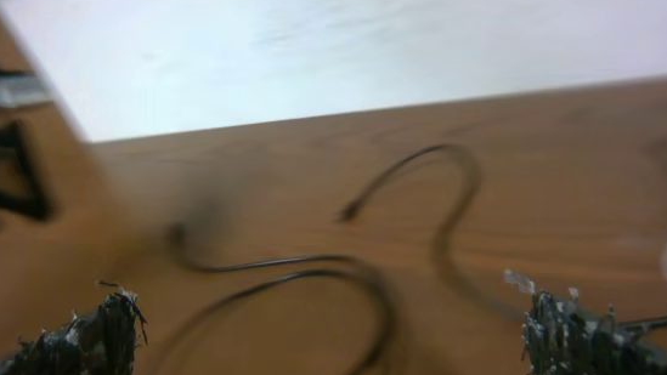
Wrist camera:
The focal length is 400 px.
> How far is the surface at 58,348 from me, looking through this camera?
Depth: 73 mm.
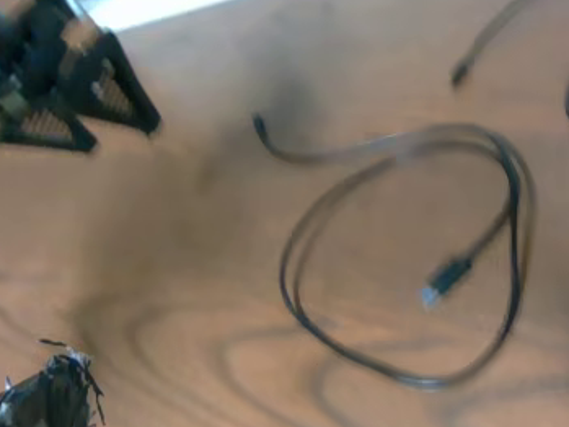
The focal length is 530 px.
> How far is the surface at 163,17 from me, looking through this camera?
Depth: 979 mm.
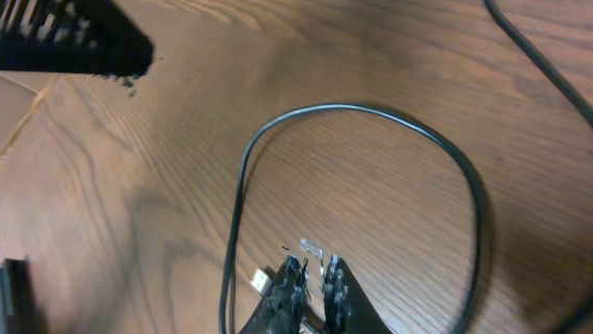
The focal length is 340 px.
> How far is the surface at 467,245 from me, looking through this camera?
Depth: 165 mm.
